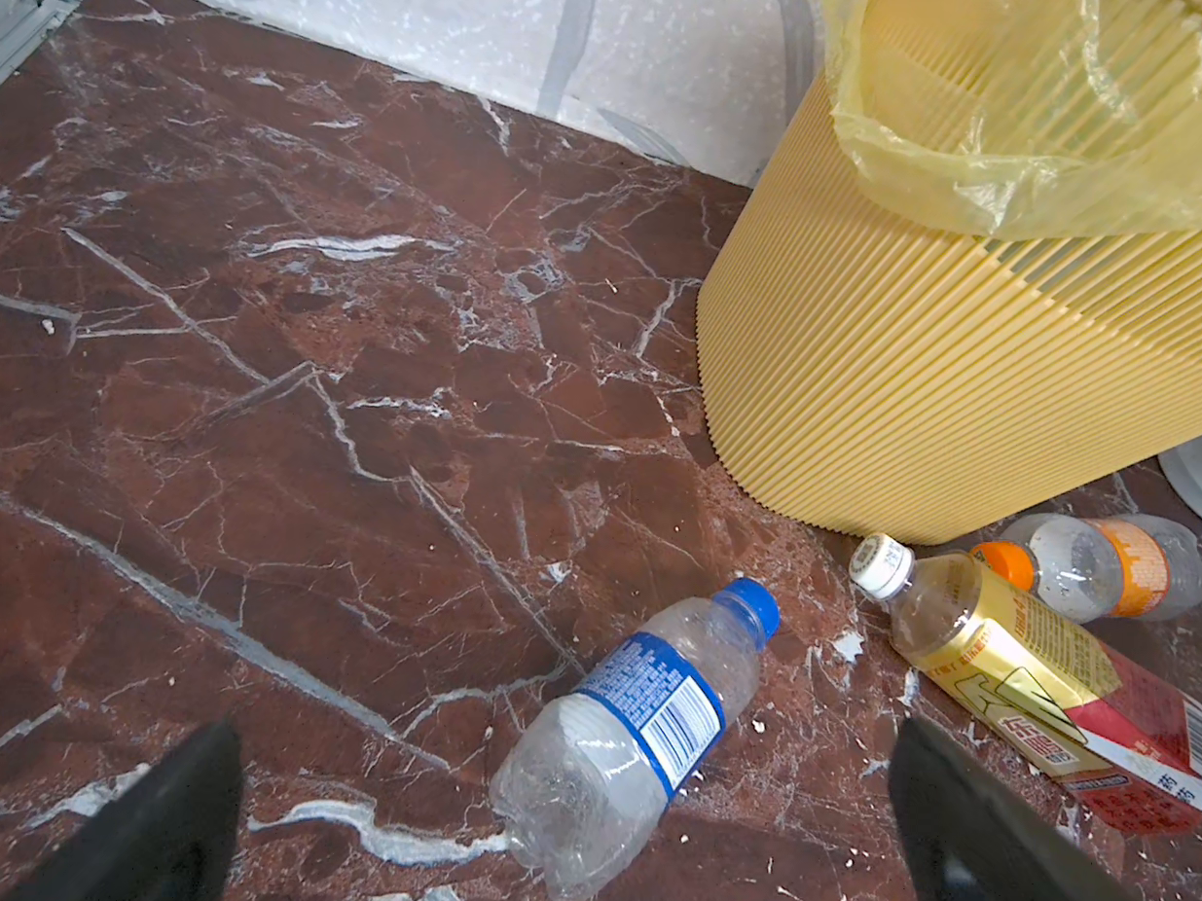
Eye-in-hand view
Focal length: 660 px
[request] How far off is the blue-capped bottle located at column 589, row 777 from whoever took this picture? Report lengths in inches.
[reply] 9.6
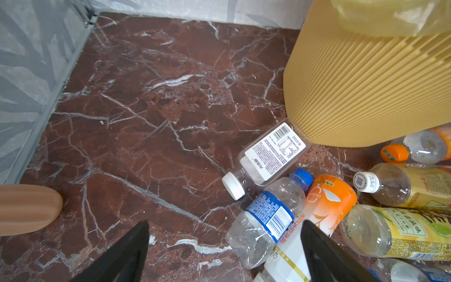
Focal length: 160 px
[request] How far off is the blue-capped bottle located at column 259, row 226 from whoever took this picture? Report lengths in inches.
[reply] 8.1
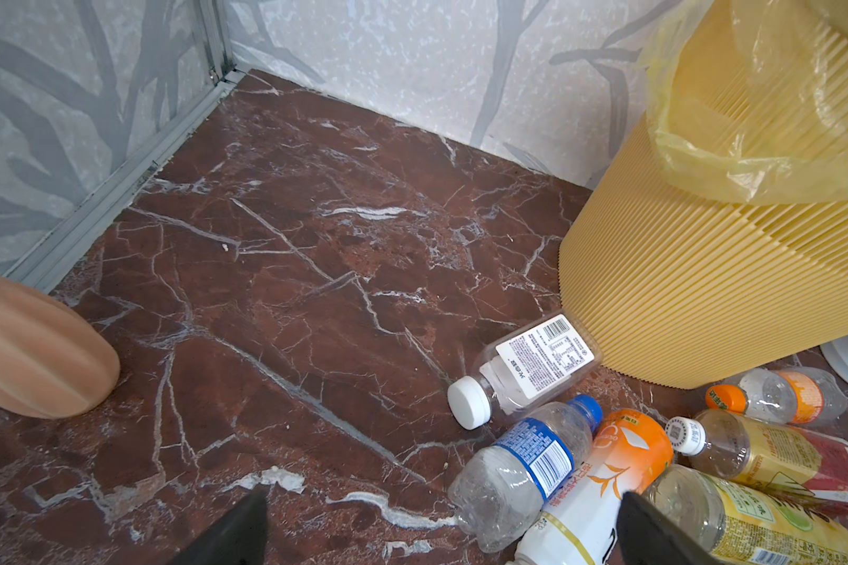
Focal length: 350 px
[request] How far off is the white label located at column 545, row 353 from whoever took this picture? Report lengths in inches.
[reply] 13.2
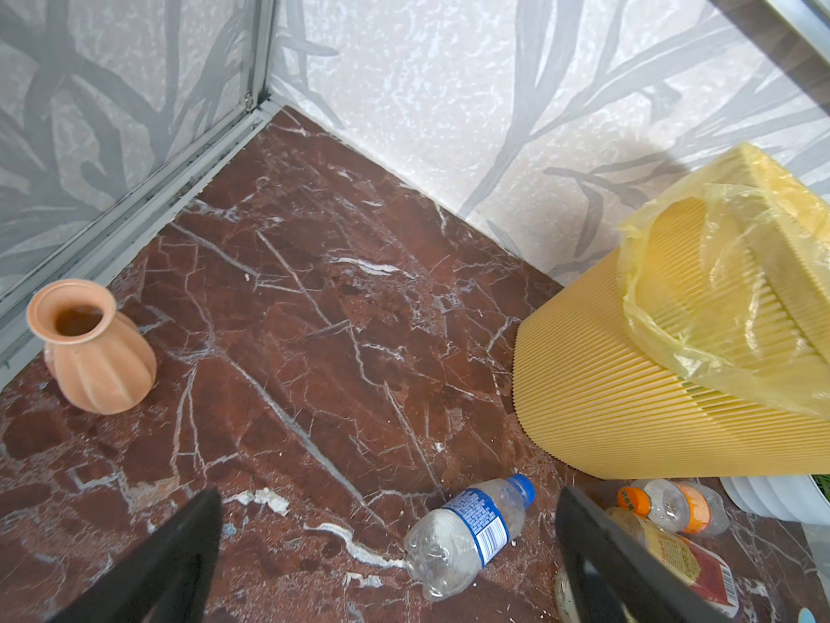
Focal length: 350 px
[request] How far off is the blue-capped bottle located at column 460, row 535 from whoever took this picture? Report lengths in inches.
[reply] 12.1
